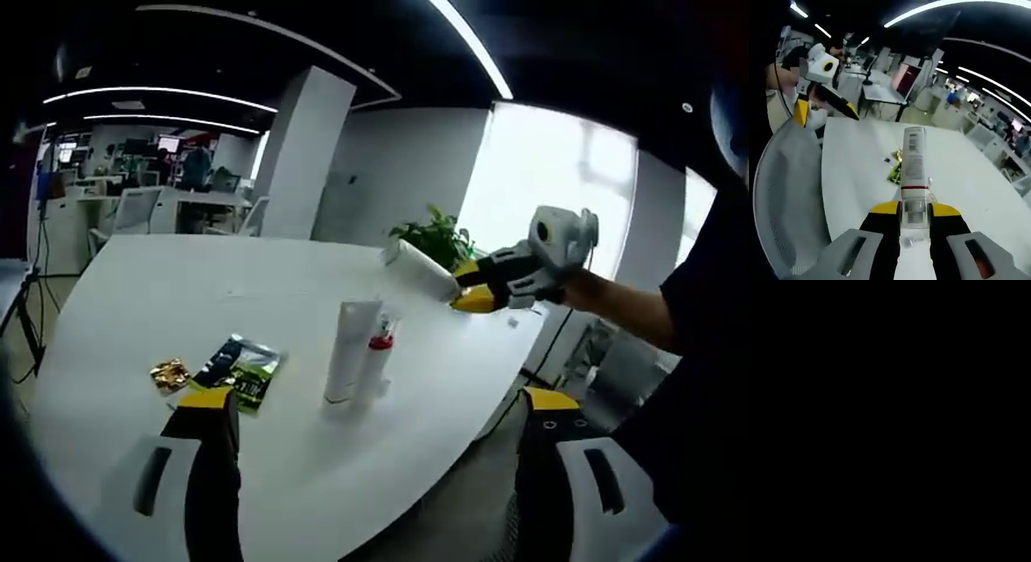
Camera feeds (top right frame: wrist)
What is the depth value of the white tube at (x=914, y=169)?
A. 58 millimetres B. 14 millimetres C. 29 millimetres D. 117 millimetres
D
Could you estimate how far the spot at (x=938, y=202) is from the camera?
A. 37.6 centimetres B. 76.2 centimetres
A
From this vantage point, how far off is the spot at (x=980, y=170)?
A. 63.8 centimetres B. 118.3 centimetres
A
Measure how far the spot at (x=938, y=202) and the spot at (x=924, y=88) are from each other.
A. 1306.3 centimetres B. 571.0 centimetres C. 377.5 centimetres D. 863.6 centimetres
C
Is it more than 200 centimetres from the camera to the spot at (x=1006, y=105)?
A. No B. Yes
B
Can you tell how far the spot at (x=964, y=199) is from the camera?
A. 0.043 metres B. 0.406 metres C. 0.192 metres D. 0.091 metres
B
